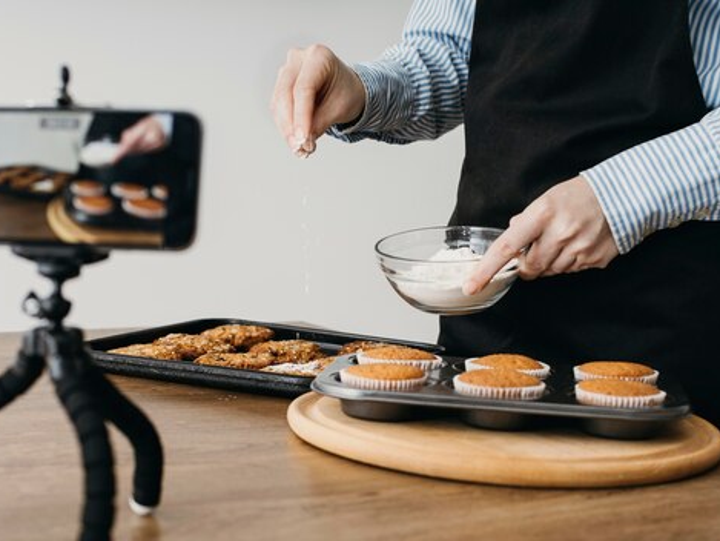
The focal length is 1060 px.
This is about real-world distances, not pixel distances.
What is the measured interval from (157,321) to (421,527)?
8.07 ft

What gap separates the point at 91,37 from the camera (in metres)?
2.95

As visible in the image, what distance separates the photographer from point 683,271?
1.27m

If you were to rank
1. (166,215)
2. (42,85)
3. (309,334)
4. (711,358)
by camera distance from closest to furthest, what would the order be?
(166,215) → (711,358) → (309,334) → (42,85)

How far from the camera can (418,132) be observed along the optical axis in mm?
1709

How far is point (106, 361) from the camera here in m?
1.23

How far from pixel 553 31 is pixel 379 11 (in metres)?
2.07

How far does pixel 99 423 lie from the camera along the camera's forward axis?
1.90 ft

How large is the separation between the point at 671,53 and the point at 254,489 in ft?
2.54

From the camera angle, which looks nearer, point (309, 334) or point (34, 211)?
point (34, 211)

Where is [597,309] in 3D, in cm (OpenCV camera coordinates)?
(29, 5, 131)

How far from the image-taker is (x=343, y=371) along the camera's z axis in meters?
0.98

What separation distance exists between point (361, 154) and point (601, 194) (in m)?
2.17

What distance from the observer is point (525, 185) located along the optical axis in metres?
1.35

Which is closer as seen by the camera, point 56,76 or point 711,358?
point 711,358

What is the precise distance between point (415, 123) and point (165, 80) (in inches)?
61.1

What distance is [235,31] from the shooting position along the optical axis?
313cm

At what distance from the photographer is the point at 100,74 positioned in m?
2.97

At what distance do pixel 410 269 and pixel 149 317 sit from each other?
2.05m

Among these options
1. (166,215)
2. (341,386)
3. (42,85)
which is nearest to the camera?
(166,215)

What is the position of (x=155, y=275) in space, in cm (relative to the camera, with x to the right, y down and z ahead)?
(-60, 2, 310)

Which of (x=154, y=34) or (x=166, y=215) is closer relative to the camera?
(x=166, y=215)

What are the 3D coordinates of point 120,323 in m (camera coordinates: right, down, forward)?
(-0.69, 0.15, 3.05)
